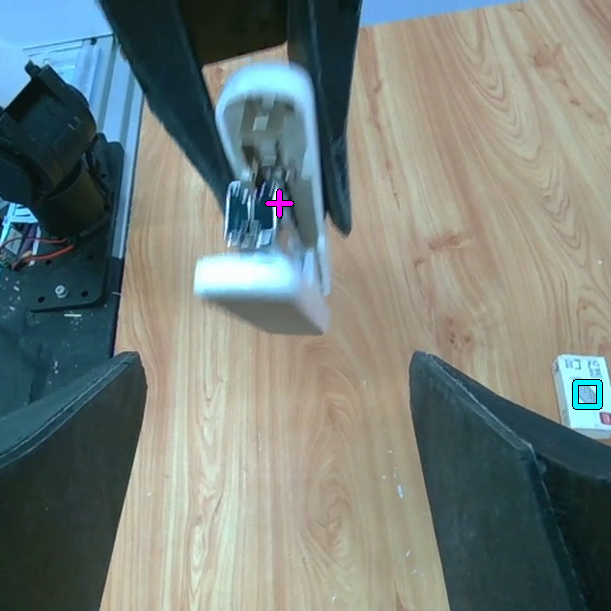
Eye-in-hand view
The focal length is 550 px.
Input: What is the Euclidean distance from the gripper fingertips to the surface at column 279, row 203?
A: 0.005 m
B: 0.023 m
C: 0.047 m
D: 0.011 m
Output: C
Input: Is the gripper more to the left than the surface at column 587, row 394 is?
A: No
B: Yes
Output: B
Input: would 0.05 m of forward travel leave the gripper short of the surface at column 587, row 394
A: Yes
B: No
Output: A
